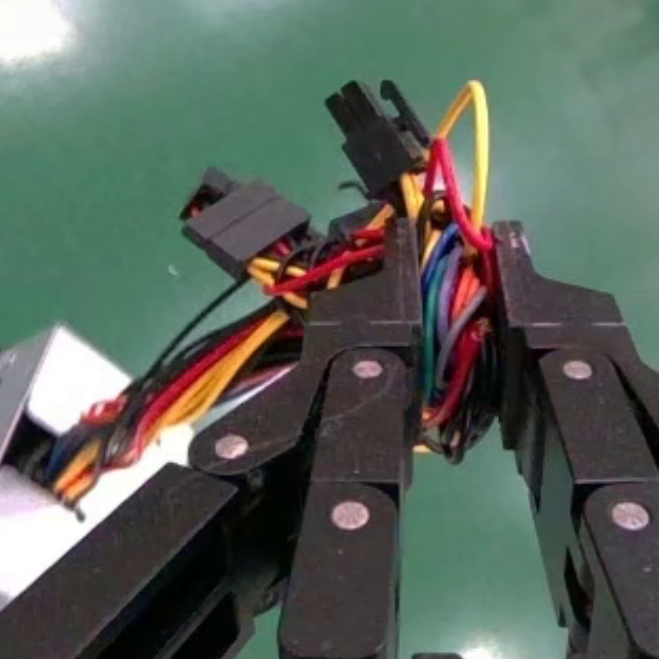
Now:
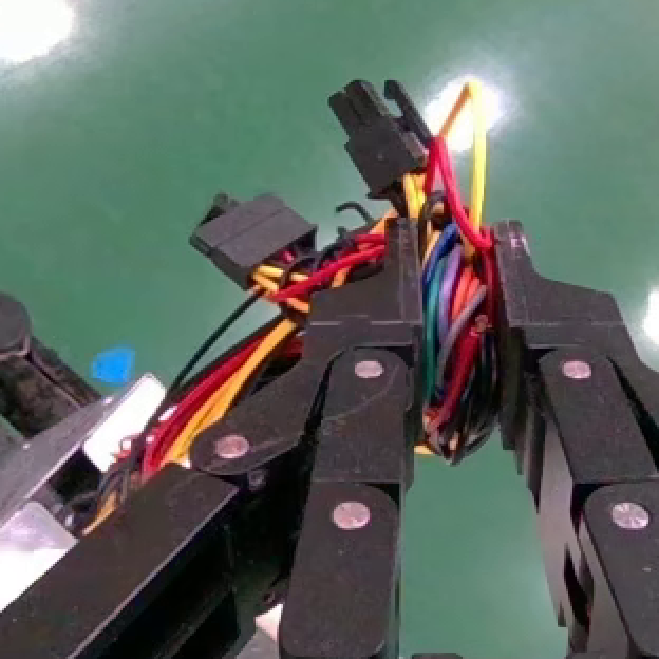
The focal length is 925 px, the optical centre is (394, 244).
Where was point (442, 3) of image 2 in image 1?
[431, 109]
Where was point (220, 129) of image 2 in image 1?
[193, 179]
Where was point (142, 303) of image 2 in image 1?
[75, 328]
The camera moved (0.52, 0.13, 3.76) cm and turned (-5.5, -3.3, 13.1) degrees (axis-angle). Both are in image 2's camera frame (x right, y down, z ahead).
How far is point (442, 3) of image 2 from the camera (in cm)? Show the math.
Same point in image 1: (431, 109)
Lens distortion: small
Corrected for the turn = (431, 109) rotated by (5.5, 3.3, -13.1) degrees = (443, 6)
Shift in y = 6 - 3 = 3 px, too small to triangulate
Depth ≈ 235.7 cm
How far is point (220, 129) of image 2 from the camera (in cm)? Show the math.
Same point in image 1: (193, 179)
Lens distortion: small
Corrected for the turn = (193, 179) rotated by (5.5, 3.3, -13.1) degrees = (227, 132)
Shift in x = 227 - 220 = 7 px, too small to triangulate
Depth ≈ 171.1 cm
